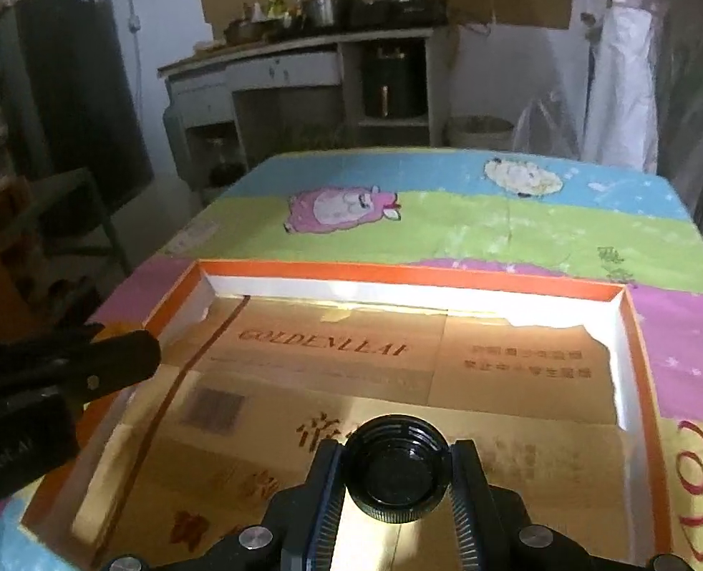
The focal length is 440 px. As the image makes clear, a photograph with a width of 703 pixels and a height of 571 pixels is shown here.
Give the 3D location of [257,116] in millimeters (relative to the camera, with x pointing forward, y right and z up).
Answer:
(1857, -431, 759)

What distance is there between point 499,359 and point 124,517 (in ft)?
0.75

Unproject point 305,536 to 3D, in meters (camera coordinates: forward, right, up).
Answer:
(0.070, -0.009, -0.044)

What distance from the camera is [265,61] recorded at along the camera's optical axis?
1552 mm

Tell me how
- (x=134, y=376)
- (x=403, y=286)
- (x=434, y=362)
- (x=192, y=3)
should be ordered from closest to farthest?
(x=134, y=376)
(x=434, y=362)
(x=403, y=286)
(x=192, y=3)

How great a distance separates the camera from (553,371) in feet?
0.74

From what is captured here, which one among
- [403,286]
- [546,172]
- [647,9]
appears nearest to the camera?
[403,286]

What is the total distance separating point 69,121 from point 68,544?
2786mm

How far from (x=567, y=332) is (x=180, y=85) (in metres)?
1.99

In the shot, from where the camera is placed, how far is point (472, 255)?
13.19 inches

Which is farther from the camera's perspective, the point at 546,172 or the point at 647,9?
the point at 647,9

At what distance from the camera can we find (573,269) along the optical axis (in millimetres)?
309

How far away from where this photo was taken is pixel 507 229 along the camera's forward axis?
363mm

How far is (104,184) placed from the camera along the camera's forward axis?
8.175 ft

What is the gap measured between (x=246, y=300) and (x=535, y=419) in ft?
0.73

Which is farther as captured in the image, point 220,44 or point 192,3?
point 192,3

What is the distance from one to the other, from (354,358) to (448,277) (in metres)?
0.08

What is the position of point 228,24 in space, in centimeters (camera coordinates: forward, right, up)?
(201.4, -68.9, 140.8)

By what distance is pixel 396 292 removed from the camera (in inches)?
11.29

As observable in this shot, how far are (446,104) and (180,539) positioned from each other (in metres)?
1.90

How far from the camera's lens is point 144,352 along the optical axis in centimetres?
15.8

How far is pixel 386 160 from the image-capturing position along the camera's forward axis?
0.53m

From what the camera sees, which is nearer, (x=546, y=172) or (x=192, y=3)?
(x=546, y=172)
